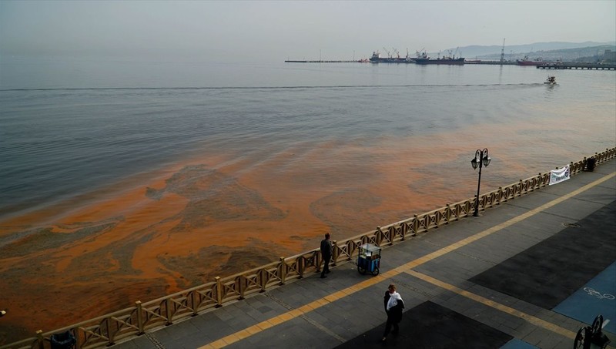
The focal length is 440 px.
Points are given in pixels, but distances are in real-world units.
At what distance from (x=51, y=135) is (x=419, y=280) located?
54780mm

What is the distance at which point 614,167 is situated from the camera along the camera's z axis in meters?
35.0

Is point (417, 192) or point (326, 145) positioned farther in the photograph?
point (326, 145)

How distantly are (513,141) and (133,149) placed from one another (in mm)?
47770

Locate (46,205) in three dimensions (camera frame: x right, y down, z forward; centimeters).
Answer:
(-1860, 219, 3105)

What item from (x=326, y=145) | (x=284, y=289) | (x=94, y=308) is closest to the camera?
(x=284, y=289)

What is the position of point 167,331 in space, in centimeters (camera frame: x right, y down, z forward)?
(-389, 435, 1209)

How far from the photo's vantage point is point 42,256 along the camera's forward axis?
2248 centimetres

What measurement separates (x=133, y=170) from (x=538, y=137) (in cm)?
5291

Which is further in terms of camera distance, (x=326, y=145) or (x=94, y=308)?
(x=326, y=145)

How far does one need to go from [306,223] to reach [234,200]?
22.6 ft

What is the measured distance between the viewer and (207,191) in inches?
1326

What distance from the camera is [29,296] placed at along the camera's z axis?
1847cm

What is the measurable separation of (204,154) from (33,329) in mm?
31933

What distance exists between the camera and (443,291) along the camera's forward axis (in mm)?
14469

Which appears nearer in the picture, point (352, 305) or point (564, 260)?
point (352, 305)

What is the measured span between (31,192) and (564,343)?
36.2 metres

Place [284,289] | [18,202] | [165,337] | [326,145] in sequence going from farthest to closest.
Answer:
[326,145] → [18,202] → [284,289] → [165,337]

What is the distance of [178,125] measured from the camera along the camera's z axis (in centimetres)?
6544

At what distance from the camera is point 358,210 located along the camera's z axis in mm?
29797

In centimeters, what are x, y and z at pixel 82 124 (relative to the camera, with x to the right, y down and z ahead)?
(-3282, -729, 6359)

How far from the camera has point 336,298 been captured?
45.8 ft

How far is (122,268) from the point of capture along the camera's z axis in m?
21.0
